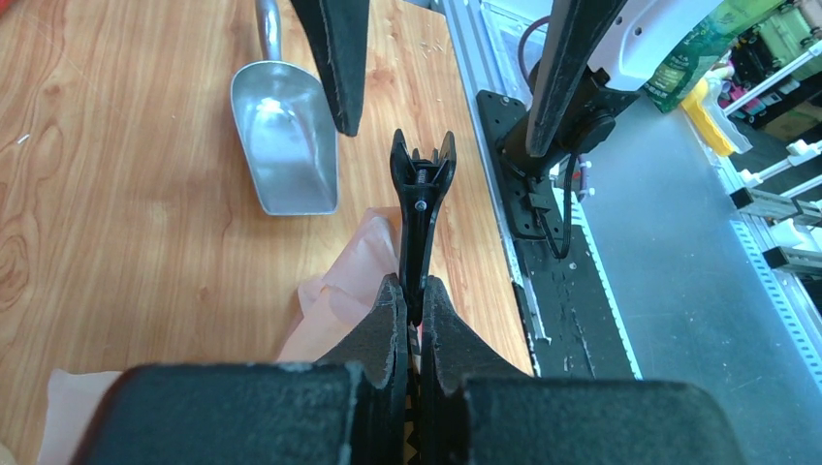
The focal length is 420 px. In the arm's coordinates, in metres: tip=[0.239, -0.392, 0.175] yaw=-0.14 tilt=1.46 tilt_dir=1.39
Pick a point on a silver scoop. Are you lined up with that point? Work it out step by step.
Silver scoop: pixel (286, 130)
Spot straight below the gripper: (320, 383)
Error right in the image ≈ -0.059 m
Error up in the image ≈ 0.199 m
Image right, in the arm's axes = (cos(yaw), sin(yaw)) = (cos(-0.14), sin(-0.14)) = (0.990, -0.140)
Image up, in the arm's axes = (-sin(yaw), cos(yaw)) = (0.140, 0.990)
Move = error right * image right + error up * image up = -0.059 * (0.990, -0.140) + 0.199 * (0.140, 0.990) = (-0.031, 0.205) m
Target = tip + move = (0.239, -0.392) + (-0.031, 0.205) = (0.208, -0.187) m
Distance to move = sqrt((-0.031)^2 + 0.205^2) = 0.207 m
Lined up (within 0.02 m)? 0.207 >= 0.02, so no
